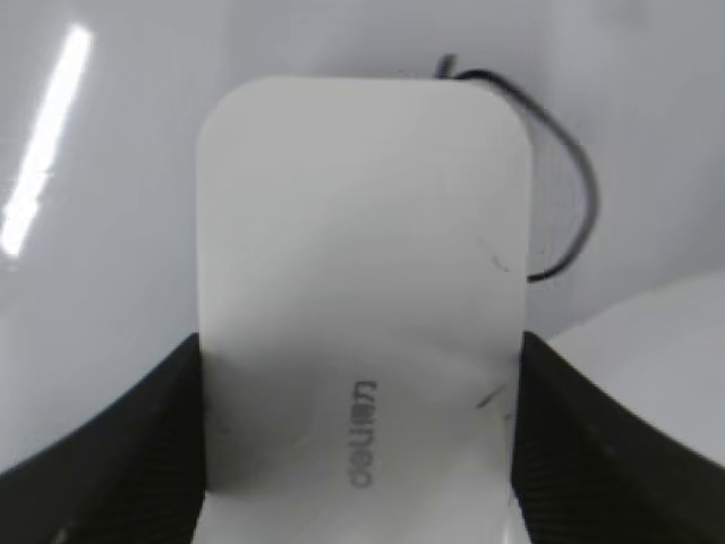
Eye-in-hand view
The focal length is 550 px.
Which has the lower depth value, pixel (x=552, y=449) or pixel (x=527, y=122)?

pixel (x=552, y=449)

Which has the lower depth value, pixel (x=5, y=468) or pixel (x=211, y=42)?

pixel (x=211, y=42)

How far away from the viewer does pixel (x=651, y=195) sit (inches)? Digits only.

4.9

